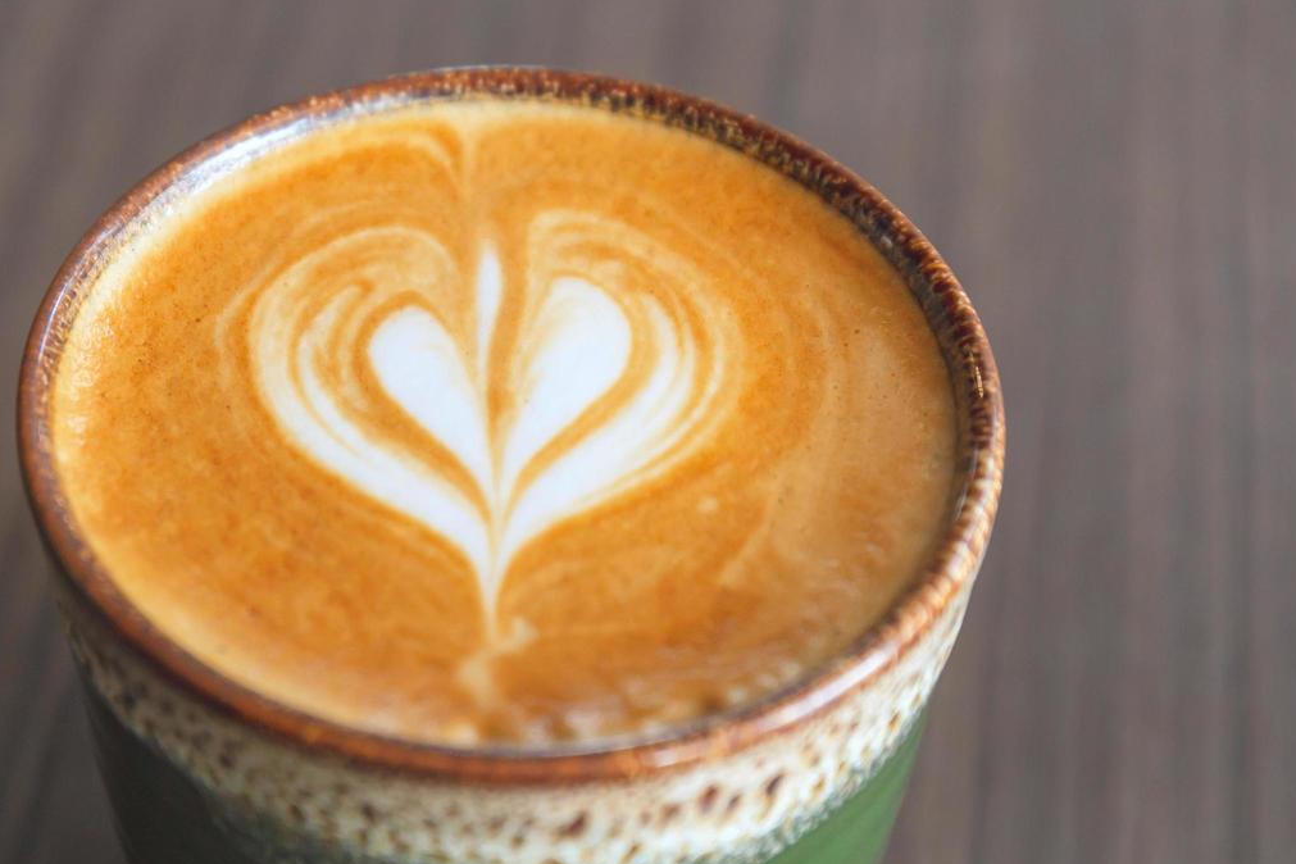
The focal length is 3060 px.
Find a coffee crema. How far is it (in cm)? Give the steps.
Position in the image: (503, 423)
Edge pixels: (58, 401), (947, 446)
Size in pixels = sqrt((947 - 58)^2 + (446 - 401)^2) = 890 px
Physical size ≈ 7.9 cm
Depth = focal length * physical size / size in pixels = 3060 * 7.9 / 890 = 27.2 cm
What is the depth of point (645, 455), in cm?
26.9
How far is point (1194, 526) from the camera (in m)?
0.353
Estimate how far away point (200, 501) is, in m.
0.262
